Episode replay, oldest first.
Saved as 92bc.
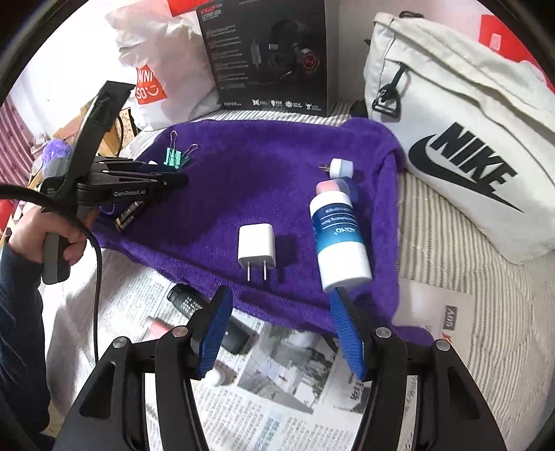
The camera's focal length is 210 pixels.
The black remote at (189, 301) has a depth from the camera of 16 centimetres.
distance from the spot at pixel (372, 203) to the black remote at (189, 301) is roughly 19 centimetres
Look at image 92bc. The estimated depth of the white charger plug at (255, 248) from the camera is 16 centimetres.
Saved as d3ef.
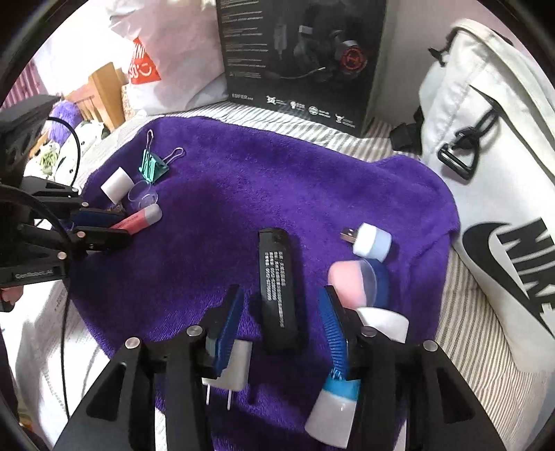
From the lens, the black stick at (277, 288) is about 13 centimetres away.
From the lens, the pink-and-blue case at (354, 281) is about 12 centimetres away.
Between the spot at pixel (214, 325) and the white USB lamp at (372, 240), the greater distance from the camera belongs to the white USB lamp at (372, 240).
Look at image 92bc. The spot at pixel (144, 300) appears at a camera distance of 17 centimetres.
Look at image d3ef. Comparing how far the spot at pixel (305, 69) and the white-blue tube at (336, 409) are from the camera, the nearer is the white-blue tube at (336, 409).
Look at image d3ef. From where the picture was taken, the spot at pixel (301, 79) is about 20 centimetres away.
